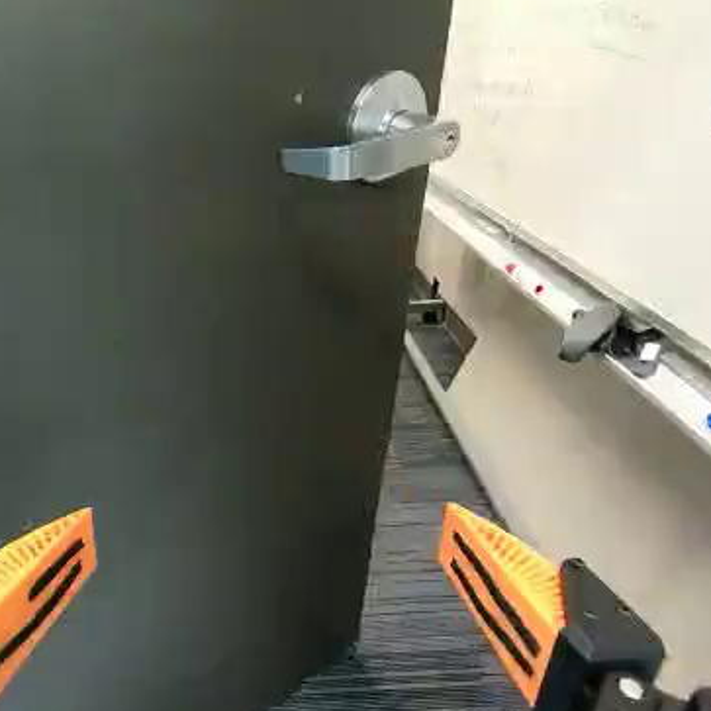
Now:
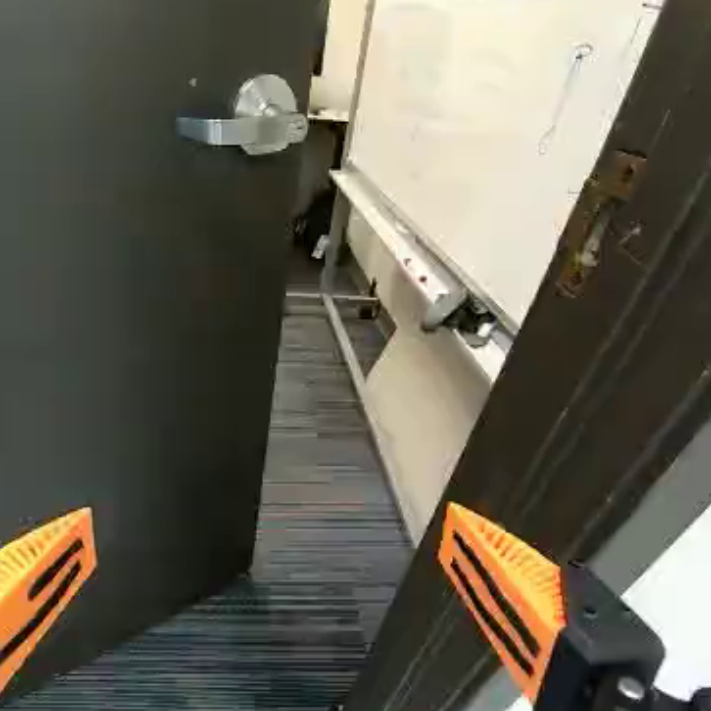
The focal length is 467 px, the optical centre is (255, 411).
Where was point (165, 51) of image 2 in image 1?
[261, 58]
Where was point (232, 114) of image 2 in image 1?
[350, 135]
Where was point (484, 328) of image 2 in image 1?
[649, 349]
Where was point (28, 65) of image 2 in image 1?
[81, 105]
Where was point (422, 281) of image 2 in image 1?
[538, 292]
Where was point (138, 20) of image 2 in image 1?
[225, 18]
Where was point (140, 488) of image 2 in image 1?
[237, 591]
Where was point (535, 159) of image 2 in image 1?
[708, 134]
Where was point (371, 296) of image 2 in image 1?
[434, 298]
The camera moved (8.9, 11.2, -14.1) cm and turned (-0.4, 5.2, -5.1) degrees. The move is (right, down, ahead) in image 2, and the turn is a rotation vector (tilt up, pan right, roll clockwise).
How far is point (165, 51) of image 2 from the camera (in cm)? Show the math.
Same point in image 1: (261, 58)
Lens distortion: small
Corrected for the turn = (261, 58) rotated by (0.4, -5.2, 5.1) degrees = (250, 53)
Parallax in x = 250 - 165 = 85 px
Pixels from centre = 250 - 255 = -5 px
Depth = (focal length × move right - pixels from centre × move ahead) / parallax = (467 × 8.9 - (-5) × (-14.1)) / 85 = (4156.3 - 70.5) / 85 = 4085.8 / 85 = 48.1 cm
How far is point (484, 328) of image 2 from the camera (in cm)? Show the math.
Same point in image 1: (649, 349)
Lens distortion: small
Corrected for the turn = (649, 349) rotated by (0.4, -5.2, 5.1) degrees = (585, 381)
Parallax in x = 585 - 484 = 101 px
Pixels from centre = 585 - 255 = 330 px
Depth = (focal length × move right - pixels from centre × move ahead) / parallax = (467 × 8.9 - 330 × (-14.1)) / 101 = (4156.3 - (-4653)) / 101 = 8809.3 / 101 = 87.2 cm
